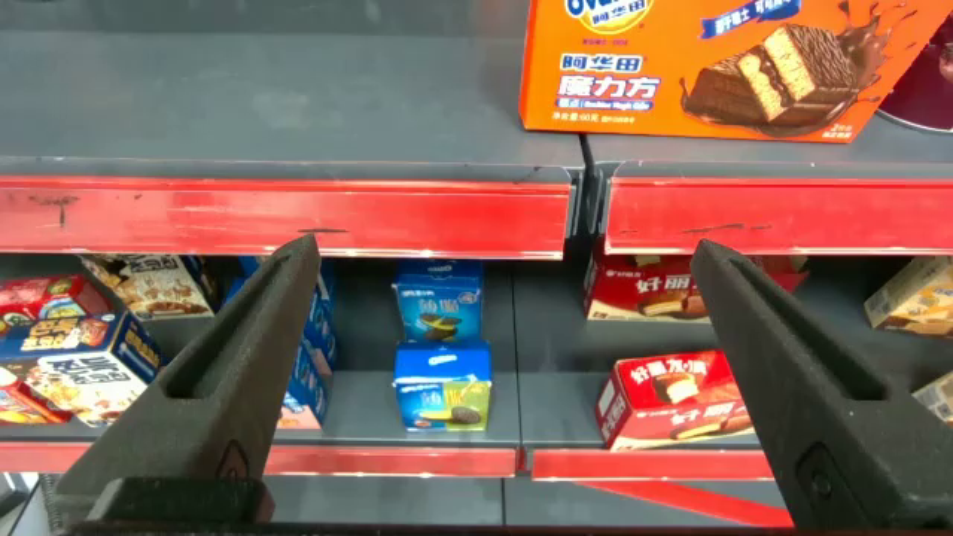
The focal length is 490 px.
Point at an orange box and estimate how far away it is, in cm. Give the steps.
Position in the image: (700, 67)
Edges: (523, 71), (904, 71)
Span in pixels = 904 − 523 = 381 px
Real span ≈ 17.4 cm
Distance from the camera = focal length × real span / span in pixels = 490 × 17.4 / 381 = 22.4 cm
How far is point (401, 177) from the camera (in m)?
0.24
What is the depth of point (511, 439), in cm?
56.6
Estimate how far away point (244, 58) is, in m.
0.32
